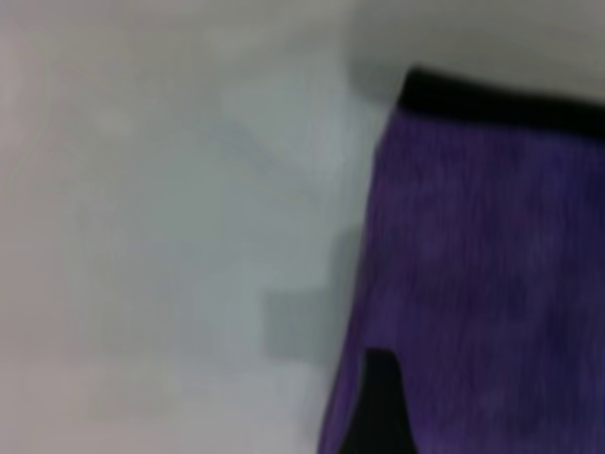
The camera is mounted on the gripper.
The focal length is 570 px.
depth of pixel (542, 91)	0.162 m.
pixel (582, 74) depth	0.160 m.
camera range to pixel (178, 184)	0.177 m.
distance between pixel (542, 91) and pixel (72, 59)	0.136 m.
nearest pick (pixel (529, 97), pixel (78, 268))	Pixel (529, 97).
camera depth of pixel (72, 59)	0.173 m.
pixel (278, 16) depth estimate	0.165 m.
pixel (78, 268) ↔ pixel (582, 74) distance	0.160 m.
